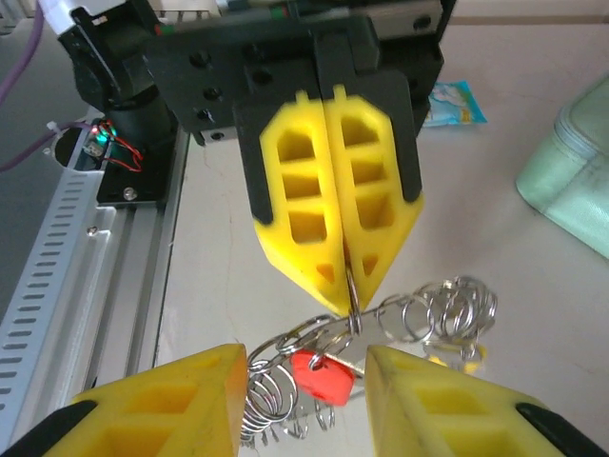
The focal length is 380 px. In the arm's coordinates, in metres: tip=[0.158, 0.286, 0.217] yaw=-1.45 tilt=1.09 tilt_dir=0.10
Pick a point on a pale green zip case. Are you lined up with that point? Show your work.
Pale green zip case: at (563, 181)
Going straight down, the gripper lands at: (293, 446)
Error right in the image ~ 0.249 m
Error up in the image ~ 0.212 m
Image right, in the arm's axes = (cos(yaw), sin(yaw)) = (cos(-1.45), sin(-1.45)) = (0.121, -0.993)
Image up, in the arm's axes = (-sin(yaw), cos(yaw)) = (0.993, 0.121)
Move = error right * image right + error up * image up = 0.249 * (0.121, -0.993) + 0.212 * (0.993, 0.121) = (0.241, -0.222) m
Target = tip + move = (0.158, 0.286) + (0.241, -0.222) = (0.399, 0.064) m
Distance to move = sqrt(0.241**2 + (-0.222)**2) = 0.328 m
Lined up (within 0.02 m)? 0.328 >= 0.02, so no
